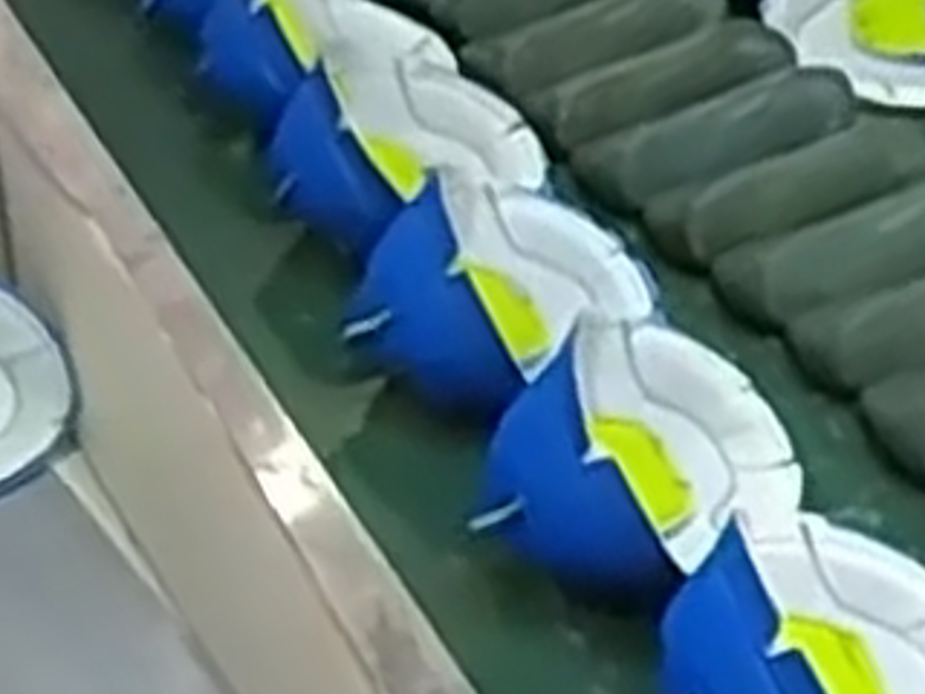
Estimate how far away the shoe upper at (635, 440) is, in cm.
100.2
